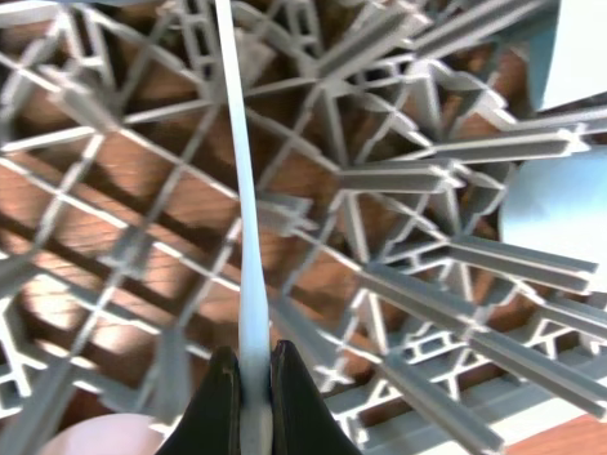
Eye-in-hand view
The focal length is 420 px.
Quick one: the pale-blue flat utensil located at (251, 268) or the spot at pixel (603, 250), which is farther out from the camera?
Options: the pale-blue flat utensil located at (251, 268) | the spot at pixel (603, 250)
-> the spot at pixel (603, 250)
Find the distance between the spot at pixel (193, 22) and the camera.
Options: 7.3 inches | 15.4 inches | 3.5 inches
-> 7.3 inches
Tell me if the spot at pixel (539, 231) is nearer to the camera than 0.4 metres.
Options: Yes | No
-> Yes
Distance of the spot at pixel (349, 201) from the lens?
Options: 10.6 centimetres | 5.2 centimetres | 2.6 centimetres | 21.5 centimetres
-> 21.5 centimetres
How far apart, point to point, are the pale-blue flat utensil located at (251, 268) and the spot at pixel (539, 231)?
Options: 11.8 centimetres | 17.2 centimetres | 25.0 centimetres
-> 17.2 centimetres
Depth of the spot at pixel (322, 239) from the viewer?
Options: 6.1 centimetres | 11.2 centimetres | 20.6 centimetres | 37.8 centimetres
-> 20.6 centimetres
